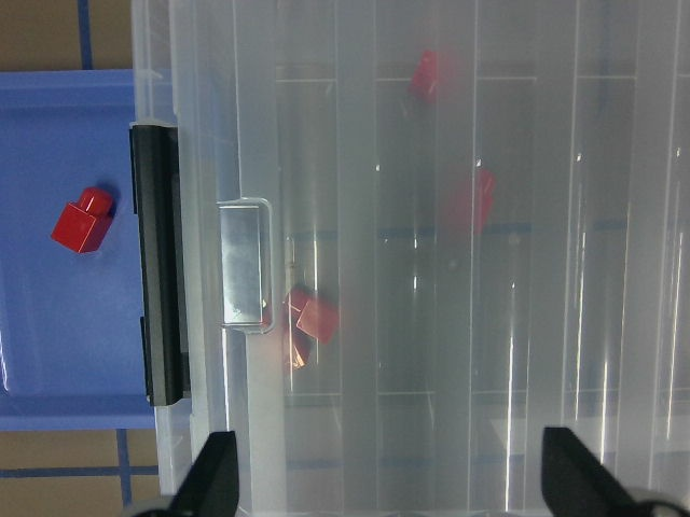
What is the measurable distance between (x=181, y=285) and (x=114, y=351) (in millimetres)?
229

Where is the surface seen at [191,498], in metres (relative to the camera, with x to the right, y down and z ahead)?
(-0.035, 0.053, 0.111)

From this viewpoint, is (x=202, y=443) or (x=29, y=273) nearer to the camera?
(x=202, y=443)

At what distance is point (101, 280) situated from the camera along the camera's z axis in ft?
1.596

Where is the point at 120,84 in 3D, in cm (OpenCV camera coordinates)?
(-20.0, -15.5, 43.8)

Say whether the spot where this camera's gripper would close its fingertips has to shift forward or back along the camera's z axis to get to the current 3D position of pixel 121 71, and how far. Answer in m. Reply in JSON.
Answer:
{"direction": "forward", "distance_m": 0.277}

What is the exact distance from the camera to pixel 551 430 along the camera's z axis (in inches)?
5.51

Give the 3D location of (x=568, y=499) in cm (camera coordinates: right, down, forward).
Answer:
(5.6, 6.1, 12.8)

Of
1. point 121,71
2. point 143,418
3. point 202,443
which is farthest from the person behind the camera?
point 143,418

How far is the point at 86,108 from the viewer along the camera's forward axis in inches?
18.30

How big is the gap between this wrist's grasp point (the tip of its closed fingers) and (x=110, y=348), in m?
0.417

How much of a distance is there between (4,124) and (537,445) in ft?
1.722

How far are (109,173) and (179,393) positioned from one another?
254 mm

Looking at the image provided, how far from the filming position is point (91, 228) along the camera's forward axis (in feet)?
1.484

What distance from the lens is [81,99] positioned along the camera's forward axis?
455mm

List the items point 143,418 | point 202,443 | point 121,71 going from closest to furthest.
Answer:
point 202,443, point 121,71, point 143,418

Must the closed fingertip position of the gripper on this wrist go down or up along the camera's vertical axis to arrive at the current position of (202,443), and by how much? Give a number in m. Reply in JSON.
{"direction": "down", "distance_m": 0.062}

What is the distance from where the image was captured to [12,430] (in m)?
0.481

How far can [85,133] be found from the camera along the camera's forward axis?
18.45 inches

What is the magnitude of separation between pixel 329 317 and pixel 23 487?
1.390ft

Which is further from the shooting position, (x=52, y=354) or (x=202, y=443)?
(x=52, y=354)

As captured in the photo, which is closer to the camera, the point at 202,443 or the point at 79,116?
the point at 202,443

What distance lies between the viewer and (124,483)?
20.25 inches

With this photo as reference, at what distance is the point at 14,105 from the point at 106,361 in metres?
0.256

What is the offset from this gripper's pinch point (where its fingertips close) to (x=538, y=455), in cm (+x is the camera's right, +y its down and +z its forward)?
(10.4, 6.2, 14.5)

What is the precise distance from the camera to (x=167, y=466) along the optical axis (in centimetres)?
32.7

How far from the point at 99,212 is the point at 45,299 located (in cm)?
11.1
